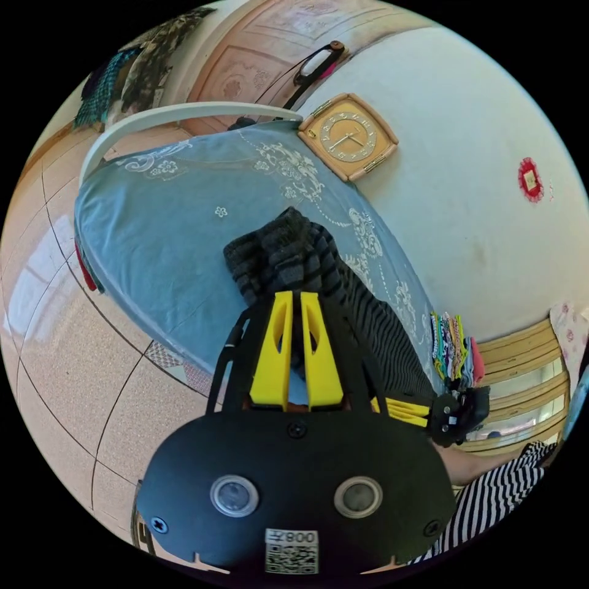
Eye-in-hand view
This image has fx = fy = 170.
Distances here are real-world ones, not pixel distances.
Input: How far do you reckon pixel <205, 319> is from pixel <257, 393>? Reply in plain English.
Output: The 3D distance between pixel <205, 319> and pixel <257, 393> comes to 0.18 m.
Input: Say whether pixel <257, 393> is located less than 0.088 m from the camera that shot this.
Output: yes
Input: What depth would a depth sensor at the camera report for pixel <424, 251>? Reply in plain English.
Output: Pixel <424, 251> is at a depth of 0.80 m.
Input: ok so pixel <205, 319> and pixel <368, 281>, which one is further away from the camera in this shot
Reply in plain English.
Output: Of pixel <205, 319> and pixel <368, 281>, the more distant from the viewpoint is pixel <368, 281>.
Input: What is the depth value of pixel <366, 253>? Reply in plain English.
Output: In this image, the depth of pixel <366, 253> is roughly 0.55 m.
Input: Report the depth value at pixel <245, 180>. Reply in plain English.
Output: In camera coordinates, pixel <245, 180> has a depth of 0.31 m.
